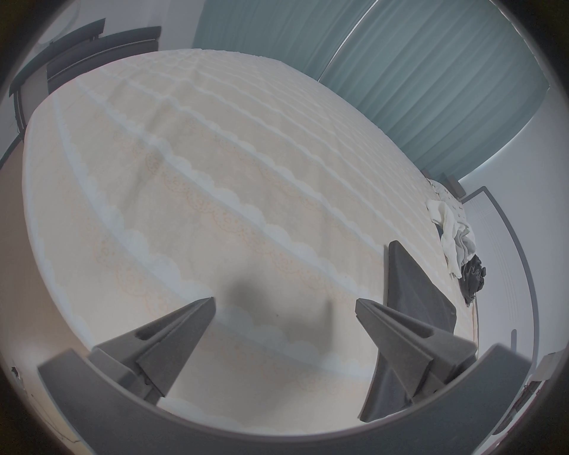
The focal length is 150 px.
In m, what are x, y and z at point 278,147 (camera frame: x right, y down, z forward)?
(-0.007, -0.108, 0.193)

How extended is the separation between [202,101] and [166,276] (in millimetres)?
247

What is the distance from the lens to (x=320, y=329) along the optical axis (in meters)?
0.109

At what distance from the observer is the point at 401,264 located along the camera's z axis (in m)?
0.182

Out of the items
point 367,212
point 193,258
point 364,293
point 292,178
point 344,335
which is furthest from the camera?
point 367,212

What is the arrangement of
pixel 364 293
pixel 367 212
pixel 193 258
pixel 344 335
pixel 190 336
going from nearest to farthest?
pixel 190 336 → pixel 193 258 → pixel 344 335 → pixel 364 293 → pixel 367 212

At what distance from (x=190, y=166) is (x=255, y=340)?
0.152 meters

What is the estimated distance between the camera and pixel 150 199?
0.094 m

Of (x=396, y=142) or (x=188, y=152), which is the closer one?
(x=188, y=152)

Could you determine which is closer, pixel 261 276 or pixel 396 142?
pixel 261 276

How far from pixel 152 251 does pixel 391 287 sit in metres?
0.246

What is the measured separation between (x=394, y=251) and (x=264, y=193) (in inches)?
7.69

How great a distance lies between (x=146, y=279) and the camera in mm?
73

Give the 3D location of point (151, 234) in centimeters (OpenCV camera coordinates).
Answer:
(-9.2, 0.5, 8.6)

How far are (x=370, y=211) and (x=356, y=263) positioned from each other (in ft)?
0.356

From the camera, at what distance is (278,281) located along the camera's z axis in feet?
0.373

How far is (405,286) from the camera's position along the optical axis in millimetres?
162

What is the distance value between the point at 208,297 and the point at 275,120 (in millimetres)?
269

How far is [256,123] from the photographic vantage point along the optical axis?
20.0 centimetres

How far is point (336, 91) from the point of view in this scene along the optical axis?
1.033m

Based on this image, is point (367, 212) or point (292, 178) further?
point (367, 212)

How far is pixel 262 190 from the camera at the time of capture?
5.82 inches

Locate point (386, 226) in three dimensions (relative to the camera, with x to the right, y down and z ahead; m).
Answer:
(0.173, -0.003, 0.231)
